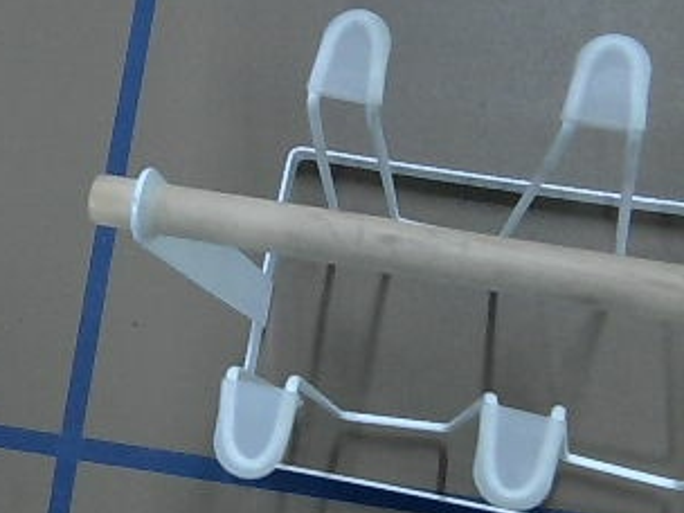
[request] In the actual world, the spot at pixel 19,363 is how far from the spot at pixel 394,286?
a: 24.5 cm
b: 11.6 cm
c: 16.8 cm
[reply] c
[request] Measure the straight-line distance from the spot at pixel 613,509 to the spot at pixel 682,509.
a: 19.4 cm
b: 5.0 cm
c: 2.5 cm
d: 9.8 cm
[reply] c
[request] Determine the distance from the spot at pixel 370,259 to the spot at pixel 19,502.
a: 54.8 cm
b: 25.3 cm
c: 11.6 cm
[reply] b
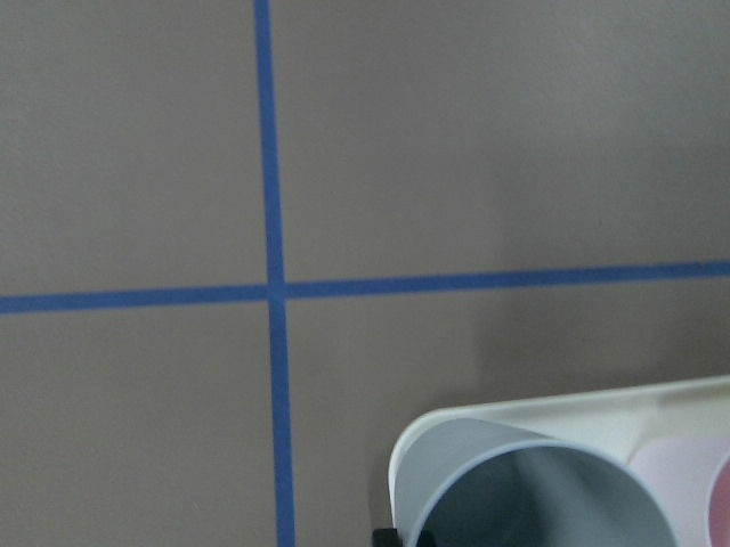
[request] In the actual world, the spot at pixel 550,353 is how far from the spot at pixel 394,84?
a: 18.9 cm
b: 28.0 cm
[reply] a
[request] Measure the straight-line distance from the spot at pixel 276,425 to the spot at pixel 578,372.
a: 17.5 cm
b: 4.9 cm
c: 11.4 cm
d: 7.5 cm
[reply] a
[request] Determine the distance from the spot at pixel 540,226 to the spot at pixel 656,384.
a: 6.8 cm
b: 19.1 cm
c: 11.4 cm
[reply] c
